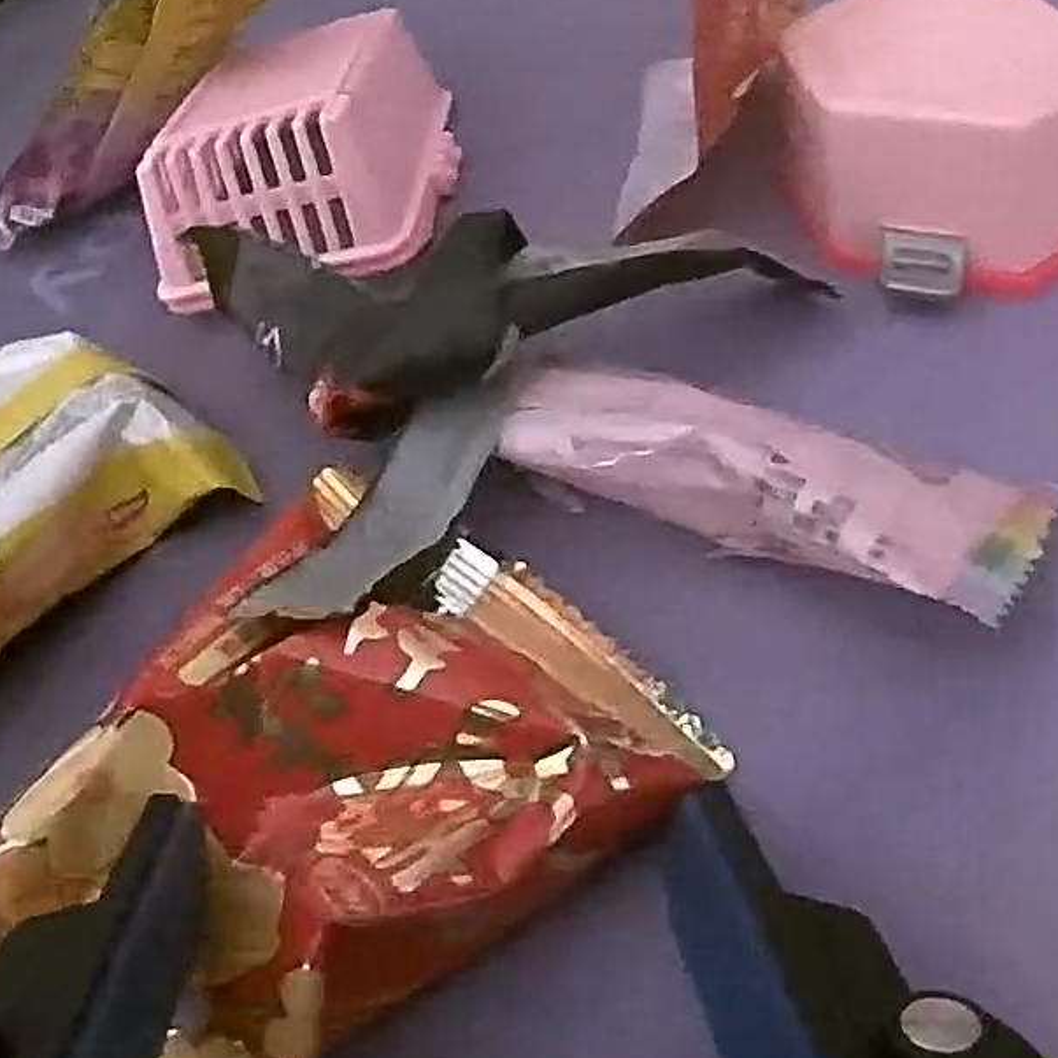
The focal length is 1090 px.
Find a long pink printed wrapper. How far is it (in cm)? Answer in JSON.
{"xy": [760, 483], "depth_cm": 13.2}
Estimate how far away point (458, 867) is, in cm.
11.2
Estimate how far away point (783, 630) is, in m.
0.142
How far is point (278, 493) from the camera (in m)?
0.186
